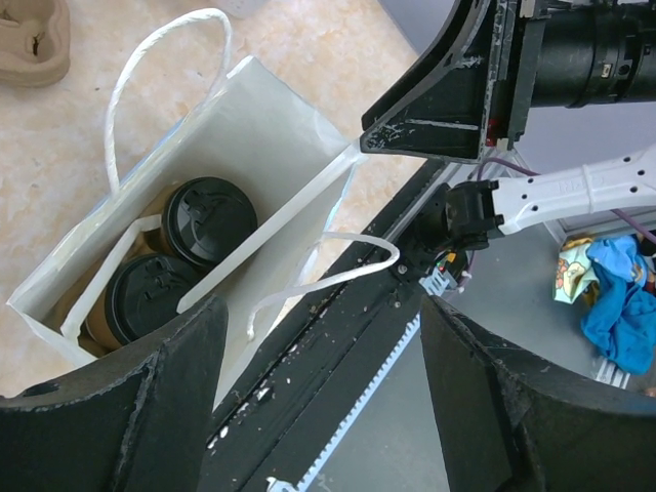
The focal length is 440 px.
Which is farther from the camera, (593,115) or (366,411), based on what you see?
(593,115)

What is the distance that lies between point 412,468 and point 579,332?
1.548ft

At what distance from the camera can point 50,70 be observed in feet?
1.363

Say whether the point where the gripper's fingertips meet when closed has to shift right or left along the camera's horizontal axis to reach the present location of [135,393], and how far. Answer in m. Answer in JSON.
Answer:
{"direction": "left", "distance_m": 0.032}

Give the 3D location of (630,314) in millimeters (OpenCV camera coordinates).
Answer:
(587, 132, 857)

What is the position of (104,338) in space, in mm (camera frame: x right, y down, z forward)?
(-184, 76, 359)

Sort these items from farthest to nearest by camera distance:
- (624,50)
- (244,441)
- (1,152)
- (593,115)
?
1. (593,115)
2. (244,441)
3. (1,152)
4. (624,50)

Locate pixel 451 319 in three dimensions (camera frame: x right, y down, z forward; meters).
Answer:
(0.032, 0.019, 0.115)

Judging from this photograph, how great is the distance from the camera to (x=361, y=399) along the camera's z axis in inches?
23.16

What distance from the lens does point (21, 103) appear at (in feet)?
1.500

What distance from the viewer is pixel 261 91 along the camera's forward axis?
316 mm

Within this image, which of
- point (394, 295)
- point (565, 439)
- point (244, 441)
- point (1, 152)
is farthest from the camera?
point (394, 295)

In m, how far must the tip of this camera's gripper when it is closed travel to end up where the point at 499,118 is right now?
0.191

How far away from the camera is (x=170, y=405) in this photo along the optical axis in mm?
94

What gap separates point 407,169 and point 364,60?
0.191m

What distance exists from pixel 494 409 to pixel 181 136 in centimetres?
28.5

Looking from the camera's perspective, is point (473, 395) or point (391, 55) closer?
point (473, 395)

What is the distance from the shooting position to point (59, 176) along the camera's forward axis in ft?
1.518

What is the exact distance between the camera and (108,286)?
1.167 ft

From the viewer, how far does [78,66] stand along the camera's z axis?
494mm

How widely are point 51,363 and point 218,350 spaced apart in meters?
0.384

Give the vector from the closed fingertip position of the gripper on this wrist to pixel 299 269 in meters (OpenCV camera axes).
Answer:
(-0.016, -0.004, 0.143)

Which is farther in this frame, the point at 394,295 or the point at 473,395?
the point at 394,295

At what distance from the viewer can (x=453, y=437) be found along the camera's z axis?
0.355 feet

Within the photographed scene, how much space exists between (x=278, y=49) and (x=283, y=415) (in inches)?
19.72

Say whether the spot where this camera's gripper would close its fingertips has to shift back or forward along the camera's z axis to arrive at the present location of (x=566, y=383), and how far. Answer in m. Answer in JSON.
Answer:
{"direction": "back", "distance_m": 0.074}

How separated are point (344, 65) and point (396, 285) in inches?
13.94
